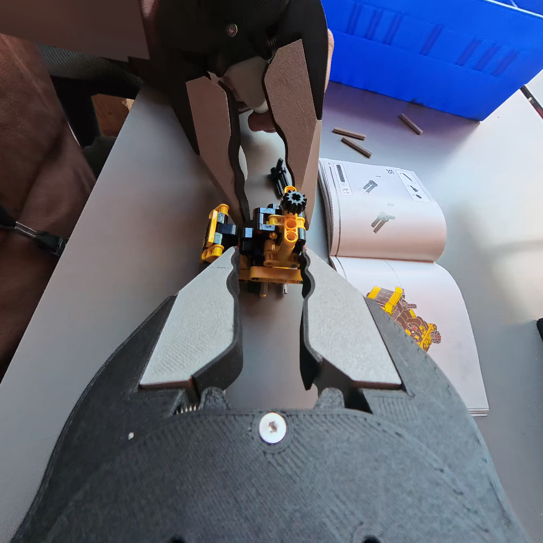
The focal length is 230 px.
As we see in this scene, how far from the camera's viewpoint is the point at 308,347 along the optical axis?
0.07 m

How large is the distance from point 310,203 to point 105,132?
3.806 ft

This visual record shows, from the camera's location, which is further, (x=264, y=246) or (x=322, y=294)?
(x=264, y=246)

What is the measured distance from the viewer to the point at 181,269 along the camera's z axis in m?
0.17

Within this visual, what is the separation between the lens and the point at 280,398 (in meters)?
0.14

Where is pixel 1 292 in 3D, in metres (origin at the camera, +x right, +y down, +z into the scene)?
(-0.215, 0.017, 0.181)

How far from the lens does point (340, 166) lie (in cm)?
23.4

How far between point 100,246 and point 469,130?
18.25 inches

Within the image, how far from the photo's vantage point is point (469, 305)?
0.20m

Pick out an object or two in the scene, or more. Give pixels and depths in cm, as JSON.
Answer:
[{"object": "blue bin", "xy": [440, 44], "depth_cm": 26.1}, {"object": "open instruction booklet", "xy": [382, 235], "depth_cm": 19.3}]

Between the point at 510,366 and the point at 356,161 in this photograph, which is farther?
the point at 356,161

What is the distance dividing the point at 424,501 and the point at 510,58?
1.432ft

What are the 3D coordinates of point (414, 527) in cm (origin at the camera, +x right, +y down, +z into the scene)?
(2.4, 4.2, 3.8)

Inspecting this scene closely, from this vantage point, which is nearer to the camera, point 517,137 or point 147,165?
point 147,165

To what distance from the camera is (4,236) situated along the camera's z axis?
179 millimetres

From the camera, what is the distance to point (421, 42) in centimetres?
26.3

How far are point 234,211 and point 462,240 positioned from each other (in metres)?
0.23

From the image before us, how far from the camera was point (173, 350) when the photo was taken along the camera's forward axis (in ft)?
0.23
